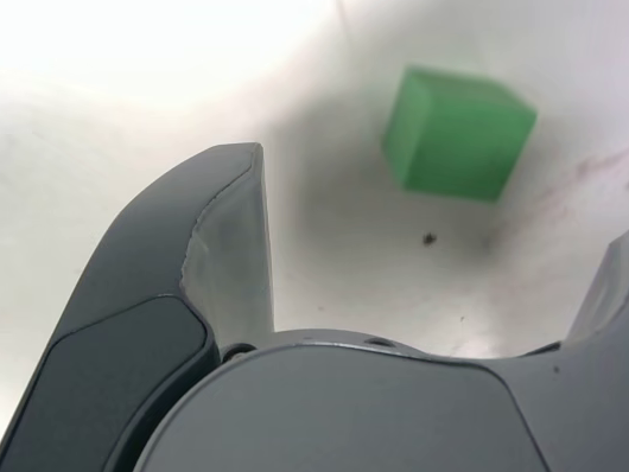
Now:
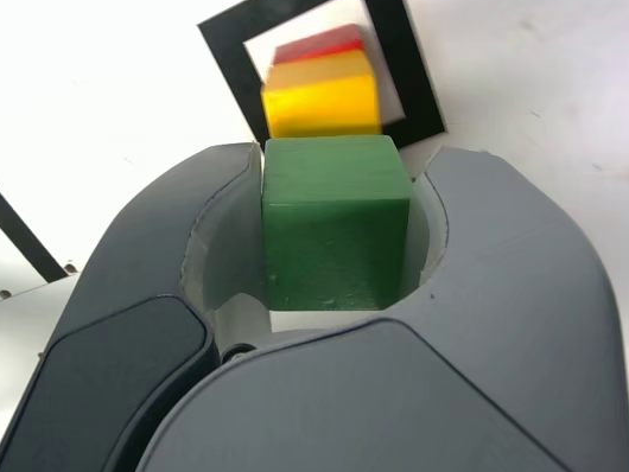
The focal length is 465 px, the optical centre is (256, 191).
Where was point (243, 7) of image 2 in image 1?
out of view
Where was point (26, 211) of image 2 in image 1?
out of view
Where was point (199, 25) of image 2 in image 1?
out of view
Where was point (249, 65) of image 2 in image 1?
out of view
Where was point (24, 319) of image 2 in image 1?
out of view
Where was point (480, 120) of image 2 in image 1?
out of view
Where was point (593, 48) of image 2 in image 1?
out of view
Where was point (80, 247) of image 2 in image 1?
out of view
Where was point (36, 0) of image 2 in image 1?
out of view
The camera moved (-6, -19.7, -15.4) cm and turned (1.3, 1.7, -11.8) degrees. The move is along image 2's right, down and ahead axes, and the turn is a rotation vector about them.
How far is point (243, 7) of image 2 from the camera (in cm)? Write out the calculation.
Same point in image 1: out of view, so can't triangulate
Estimated depth ≈ 23.0 cm
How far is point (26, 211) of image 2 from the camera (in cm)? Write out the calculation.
Same point in image 1: out of view, so can't triangulate
Estimated depth ≈ 30.6 cm
